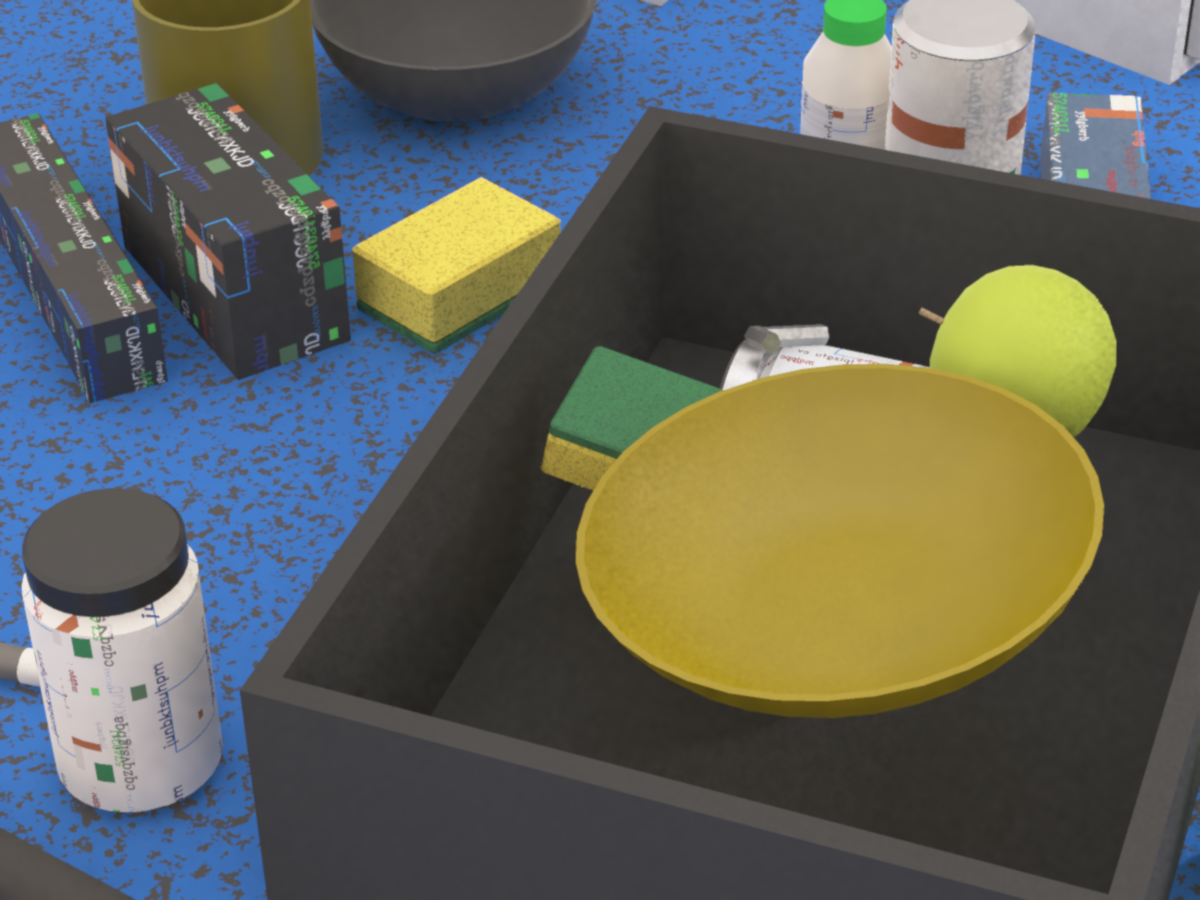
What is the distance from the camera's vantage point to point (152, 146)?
3.999ft

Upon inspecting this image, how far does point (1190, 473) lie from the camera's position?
1.135m

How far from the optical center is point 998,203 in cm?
111.0

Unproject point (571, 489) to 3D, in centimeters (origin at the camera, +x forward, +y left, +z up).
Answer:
(113.1, 1.2, -1.7)

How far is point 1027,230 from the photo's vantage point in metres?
1.112

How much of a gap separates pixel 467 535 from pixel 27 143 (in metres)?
0.399

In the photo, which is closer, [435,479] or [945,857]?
[945,857]

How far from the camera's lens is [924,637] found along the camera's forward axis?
36.57 inches

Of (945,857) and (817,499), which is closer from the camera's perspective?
(945,857)

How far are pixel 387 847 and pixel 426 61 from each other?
639 millimetres

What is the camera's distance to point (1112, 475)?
1.135 metres

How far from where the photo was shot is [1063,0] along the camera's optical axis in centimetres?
142.3

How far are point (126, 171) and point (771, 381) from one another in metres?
0.393

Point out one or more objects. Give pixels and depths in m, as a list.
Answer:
- bowl (451, 46): 1.432 m
- box (230, 229): 1.163 m

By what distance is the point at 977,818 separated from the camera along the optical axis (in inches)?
38.40

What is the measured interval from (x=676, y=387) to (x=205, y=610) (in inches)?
8.57

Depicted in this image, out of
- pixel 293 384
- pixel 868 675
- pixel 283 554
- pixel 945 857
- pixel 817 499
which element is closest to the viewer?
pixel 945 857

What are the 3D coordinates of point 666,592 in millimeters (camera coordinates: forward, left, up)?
(957, -24, -52)
